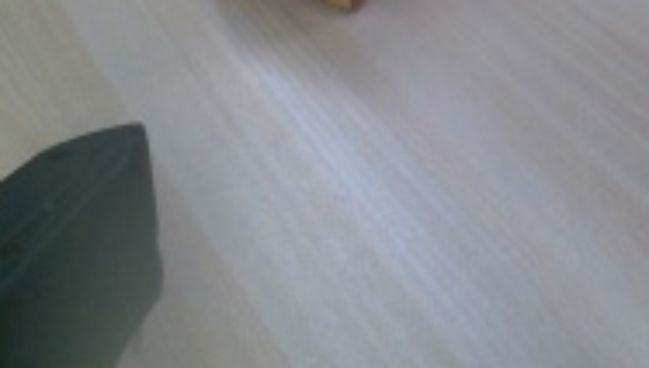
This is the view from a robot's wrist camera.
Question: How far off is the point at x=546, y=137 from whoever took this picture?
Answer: 177 mm

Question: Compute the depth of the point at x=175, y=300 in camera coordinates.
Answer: 171 mm

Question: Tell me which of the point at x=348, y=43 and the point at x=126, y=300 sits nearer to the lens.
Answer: The point at x=126, y=300

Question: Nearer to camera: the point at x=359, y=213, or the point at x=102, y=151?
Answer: The point at x=102, y=151

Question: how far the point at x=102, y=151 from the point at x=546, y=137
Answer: 118 mm

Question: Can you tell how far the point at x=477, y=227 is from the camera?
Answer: 168 mm

